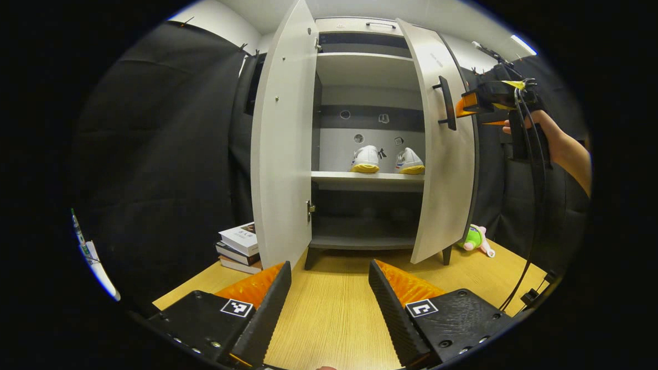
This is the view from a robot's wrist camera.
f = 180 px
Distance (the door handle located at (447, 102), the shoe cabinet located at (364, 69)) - 15.0 inches
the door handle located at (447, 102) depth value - 9.8 inches
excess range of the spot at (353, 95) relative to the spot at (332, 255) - 3.5 inches
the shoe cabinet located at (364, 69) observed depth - 19.2 inches
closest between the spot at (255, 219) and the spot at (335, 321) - the spot at (255, 219)
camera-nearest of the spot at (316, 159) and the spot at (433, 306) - the spot at (433, 306)
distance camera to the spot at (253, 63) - 33.3 inches
